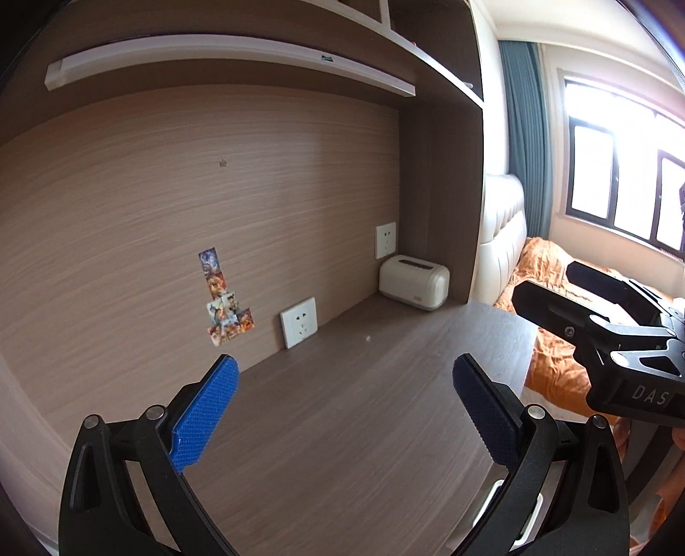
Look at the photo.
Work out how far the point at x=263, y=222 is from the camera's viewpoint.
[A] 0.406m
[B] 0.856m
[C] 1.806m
A
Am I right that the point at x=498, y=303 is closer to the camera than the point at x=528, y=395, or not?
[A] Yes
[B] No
B
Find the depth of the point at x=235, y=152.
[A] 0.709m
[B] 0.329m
B
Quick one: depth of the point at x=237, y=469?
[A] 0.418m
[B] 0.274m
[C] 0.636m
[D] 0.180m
B
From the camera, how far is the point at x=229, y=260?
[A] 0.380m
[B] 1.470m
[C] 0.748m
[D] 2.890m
A
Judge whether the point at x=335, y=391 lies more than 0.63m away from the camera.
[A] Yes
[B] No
B
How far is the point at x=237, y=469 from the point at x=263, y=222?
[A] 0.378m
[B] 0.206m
A
